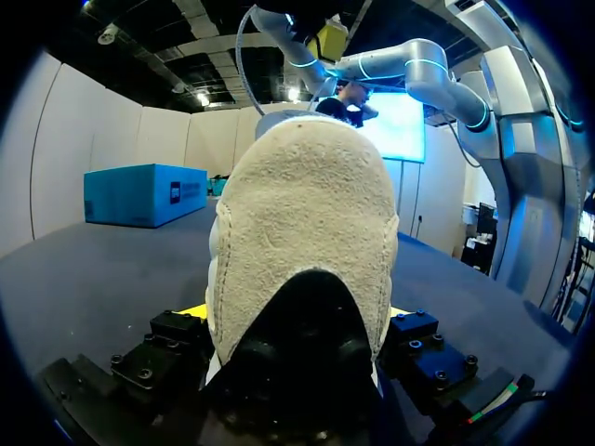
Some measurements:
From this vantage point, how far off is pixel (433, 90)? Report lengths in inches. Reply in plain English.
From the viewpoint of this photo, pixel (433, 90) is 11.3 inches away.
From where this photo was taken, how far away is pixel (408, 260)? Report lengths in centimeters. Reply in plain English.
Pixel (408, 260) has a depth from the camera of 29.9 centimeters.
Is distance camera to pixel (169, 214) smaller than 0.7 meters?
Yes.
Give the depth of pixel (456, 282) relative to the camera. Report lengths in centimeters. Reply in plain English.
The depth of pixel (456, 282) is 21.0 centimeters.
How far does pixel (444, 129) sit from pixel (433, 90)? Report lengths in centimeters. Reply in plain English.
Pixel (444, 129) lies at a distance from pixel (433, 90) of about 253.0 centimeters.
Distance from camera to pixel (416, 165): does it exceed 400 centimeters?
No.
